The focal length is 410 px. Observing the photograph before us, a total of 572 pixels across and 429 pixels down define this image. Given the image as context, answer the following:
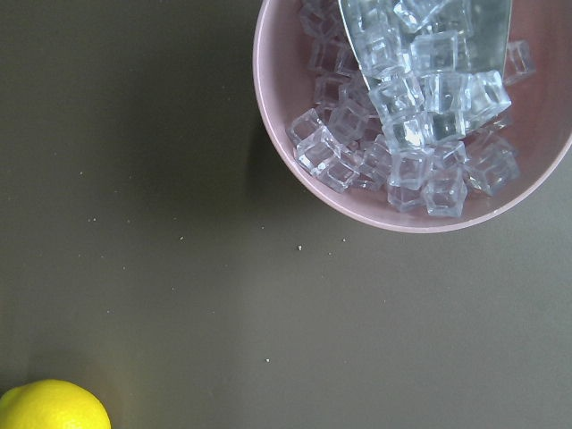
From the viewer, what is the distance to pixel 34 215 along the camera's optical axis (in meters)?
0.344

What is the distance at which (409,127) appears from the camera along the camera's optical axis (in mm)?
258

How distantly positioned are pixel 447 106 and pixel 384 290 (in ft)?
0.536

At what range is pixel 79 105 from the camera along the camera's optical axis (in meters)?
0.338

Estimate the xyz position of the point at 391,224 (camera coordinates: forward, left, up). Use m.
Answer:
(0.249, -0.063, -0.007)

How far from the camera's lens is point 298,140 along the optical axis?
11.02 inches

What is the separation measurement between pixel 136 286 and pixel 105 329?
46 millimetres

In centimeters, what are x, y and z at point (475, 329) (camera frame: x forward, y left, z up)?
(35.0, -16.0, -9.9)

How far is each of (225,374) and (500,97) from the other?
0.294 m

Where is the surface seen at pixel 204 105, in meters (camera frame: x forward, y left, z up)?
(0.339, 0.068, 0.088)

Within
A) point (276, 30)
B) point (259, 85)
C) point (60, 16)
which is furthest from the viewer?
point (60, 16)

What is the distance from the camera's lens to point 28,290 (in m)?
0.348

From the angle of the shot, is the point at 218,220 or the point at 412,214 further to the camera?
the point at 218,220

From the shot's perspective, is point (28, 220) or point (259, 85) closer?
point (259, 85)

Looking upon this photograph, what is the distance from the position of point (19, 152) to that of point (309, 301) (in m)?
0.271

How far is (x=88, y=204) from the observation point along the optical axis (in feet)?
1.128

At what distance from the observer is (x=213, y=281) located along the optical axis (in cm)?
34.8

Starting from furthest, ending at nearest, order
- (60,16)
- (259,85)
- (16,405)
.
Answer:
(60,16), (16,405), (259,85)

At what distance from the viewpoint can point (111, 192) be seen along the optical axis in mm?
343

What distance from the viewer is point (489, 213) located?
0.816ft

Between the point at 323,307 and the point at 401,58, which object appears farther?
the point at 323,307

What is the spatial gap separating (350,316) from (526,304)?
5.87 inches

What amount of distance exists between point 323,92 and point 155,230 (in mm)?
176
